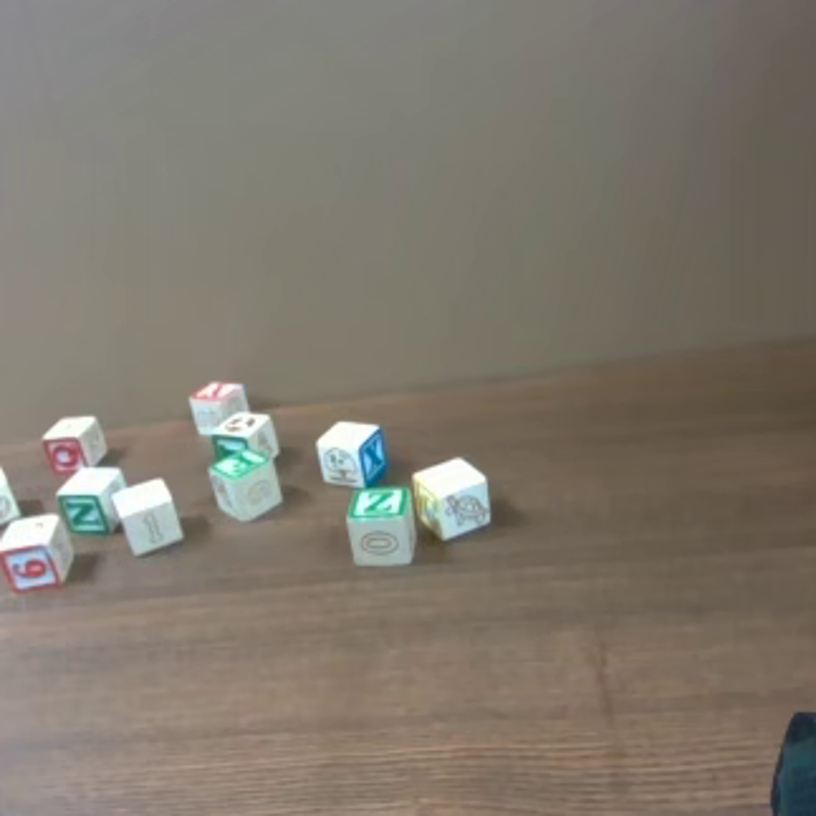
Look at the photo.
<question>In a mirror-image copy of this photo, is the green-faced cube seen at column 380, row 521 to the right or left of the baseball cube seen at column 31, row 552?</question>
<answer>Left</answer>
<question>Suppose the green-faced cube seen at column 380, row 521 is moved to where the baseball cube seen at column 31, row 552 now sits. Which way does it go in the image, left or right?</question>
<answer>Left</answer>
